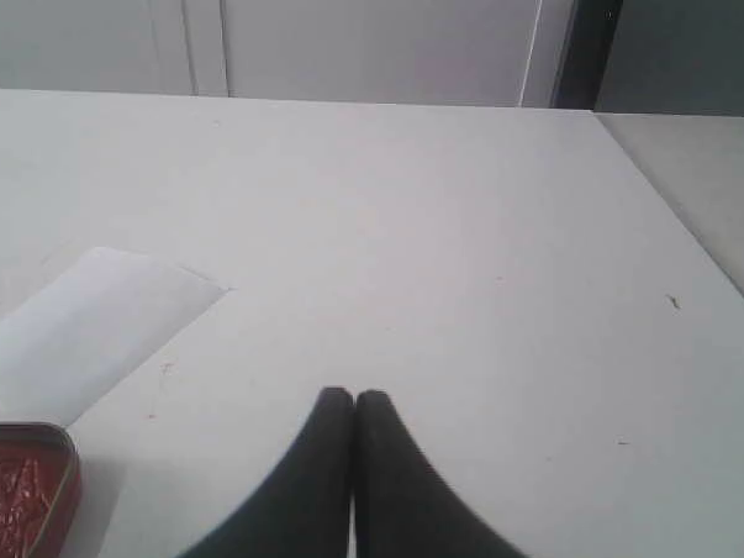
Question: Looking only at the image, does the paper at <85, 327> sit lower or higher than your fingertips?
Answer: higher

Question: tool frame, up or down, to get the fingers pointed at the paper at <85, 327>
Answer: down

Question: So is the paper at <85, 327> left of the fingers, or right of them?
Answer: left

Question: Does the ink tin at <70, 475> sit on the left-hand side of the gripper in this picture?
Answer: yes

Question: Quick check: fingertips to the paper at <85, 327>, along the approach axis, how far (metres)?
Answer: 0.233 metres

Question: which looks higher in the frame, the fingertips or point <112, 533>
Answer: the fingertips

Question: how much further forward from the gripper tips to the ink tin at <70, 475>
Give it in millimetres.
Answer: 120 millimetres

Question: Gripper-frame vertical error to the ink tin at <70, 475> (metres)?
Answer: down 0.104 metres

